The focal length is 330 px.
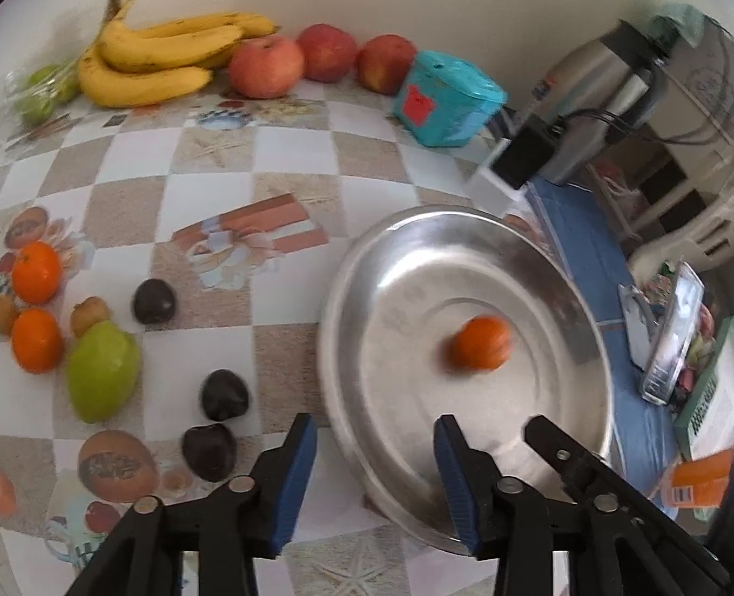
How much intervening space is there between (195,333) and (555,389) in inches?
10.31

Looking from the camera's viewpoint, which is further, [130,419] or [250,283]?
[250,283]

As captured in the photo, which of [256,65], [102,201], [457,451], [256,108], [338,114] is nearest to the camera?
[457,451]

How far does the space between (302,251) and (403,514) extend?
165mm

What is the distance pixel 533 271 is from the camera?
25.2 cm

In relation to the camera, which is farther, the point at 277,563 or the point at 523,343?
the point at 523,343

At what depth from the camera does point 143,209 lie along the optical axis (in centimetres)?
18.8

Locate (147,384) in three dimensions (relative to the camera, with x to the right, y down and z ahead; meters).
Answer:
(-0.120, 0.044, 0.147)

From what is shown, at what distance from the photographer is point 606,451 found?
0.18 meters

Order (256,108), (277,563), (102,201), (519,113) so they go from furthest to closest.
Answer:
(519,113)
(256,108)
(102,201)
(277,563)

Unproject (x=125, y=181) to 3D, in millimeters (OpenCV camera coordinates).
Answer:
(-181, -94, 191)

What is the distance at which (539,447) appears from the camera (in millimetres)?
147

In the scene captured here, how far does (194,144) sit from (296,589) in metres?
0.31

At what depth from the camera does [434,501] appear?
0.16m

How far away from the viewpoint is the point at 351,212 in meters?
0.24

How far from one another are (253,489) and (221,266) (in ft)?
0.49

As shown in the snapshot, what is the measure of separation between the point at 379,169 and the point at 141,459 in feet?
0.89

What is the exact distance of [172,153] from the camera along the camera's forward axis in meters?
0.21

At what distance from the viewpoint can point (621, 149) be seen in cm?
53.7

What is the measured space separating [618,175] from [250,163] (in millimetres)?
608

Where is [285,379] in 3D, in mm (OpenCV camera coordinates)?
(-45, 44, 174)

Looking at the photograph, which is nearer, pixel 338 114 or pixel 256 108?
pixel 256 108

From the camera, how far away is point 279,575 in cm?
12.2
